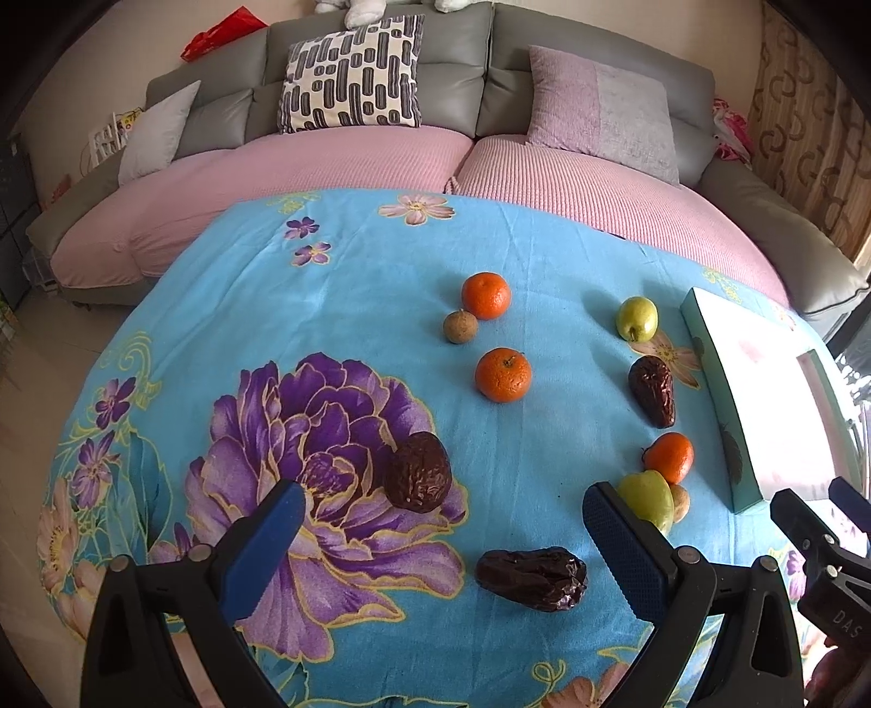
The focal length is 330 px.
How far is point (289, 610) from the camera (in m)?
0.132
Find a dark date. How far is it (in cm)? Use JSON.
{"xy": [418, 471], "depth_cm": 15.8}
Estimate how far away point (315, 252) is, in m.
0.300
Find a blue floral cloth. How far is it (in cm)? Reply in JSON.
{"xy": [354, 284], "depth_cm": 27.5}
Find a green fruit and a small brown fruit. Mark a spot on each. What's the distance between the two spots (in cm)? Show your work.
Green fruit: at (637, 319), depth ≈ 24.1 cm
Small brown fruit: at (460, 327), depth ≈ 23.4 cm
Gap in the image plane ≈ 15.1 cm
Depth gap = 24.1 - 23.4 = 0.7 cm
Total distance = sqrt(gap in the image plane^2 + depth gap^2) = sqrt(15.1^2 + 0.7^2) = 15.1 cm
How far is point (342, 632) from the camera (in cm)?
12.9
